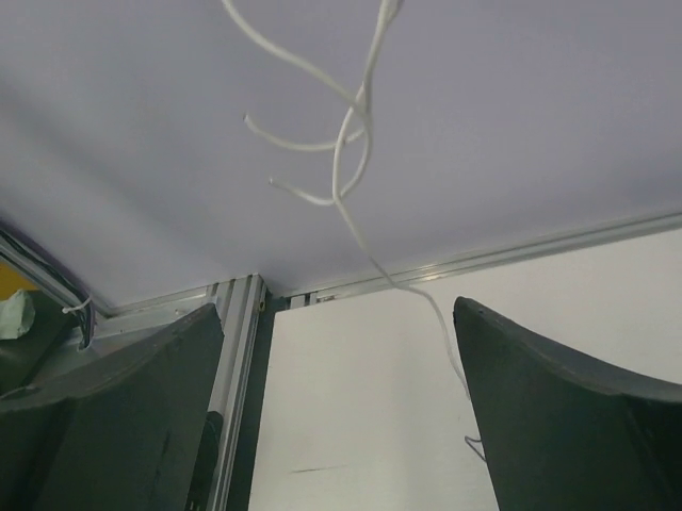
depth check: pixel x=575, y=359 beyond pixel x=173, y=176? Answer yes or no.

no

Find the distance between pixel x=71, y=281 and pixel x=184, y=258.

19 cm

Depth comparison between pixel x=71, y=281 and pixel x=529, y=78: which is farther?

pixel x=71, y=281

